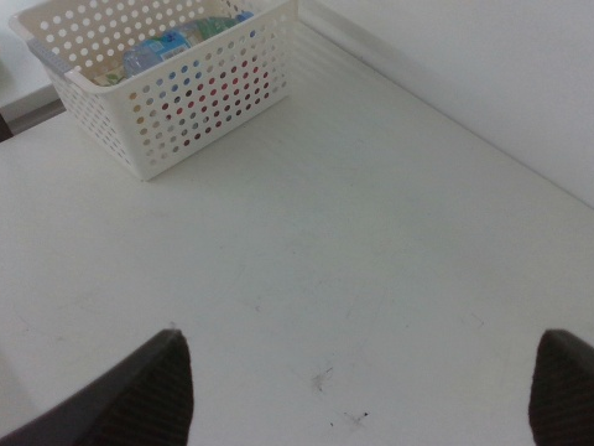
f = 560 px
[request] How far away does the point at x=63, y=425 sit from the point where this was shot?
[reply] Looks like 8.1 cm.
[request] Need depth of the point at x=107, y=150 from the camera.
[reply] I'd estimate 67.6 cm.
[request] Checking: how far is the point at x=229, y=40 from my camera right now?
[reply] Close to 60.1 cm.
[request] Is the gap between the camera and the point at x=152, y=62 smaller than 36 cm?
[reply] No.
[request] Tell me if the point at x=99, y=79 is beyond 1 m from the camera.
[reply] No.
